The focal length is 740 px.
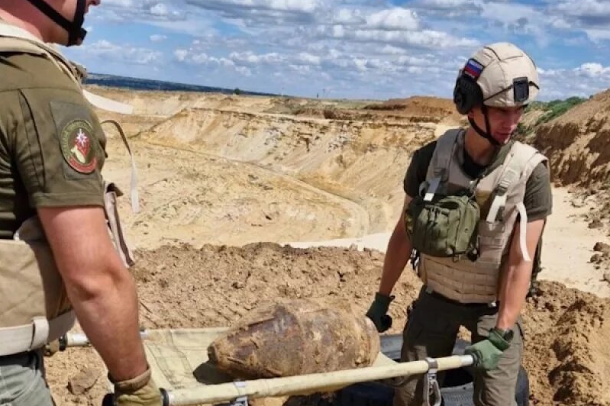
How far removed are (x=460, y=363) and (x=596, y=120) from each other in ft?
62.7

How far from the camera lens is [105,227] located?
6.91 ft

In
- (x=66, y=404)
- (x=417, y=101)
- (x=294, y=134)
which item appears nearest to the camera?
(x=66, y=404)

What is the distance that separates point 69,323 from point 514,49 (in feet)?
8.82

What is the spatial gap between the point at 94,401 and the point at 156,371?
2.82 metres

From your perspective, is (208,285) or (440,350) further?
(208,285)

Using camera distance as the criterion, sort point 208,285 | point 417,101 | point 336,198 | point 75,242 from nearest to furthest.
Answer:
point 75,242 → point 208,285 → point 336,198 → point 417,101

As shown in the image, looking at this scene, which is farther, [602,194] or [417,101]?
[417,101]

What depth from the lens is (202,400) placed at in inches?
112

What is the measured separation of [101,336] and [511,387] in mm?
2657

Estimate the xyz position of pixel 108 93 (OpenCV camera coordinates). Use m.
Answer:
(-16.89, -9.40, 63.56)

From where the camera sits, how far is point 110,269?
2089mm

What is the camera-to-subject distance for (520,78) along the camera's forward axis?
3734mm

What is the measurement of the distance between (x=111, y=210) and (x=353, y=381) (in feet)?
4.70

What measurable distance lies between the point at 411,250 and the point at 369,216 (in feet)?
57.0

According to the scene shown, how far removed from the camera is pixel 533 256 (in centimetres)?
394

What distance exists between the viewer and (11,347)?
216 cm

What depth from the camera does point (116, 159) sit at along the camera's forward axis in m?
29.7

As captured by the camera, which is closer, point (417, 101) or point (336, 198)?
point (336, 198)

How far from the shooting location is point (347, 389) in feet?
16.7

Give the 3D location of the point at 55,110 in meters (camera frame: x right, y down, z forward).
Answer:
(-0.68, -0.25, 2.02)

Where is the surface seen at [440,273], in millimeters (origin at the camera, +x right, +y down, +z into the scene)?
(756, 392, 4157)

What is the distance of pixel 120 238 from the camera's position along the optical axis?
244 cm
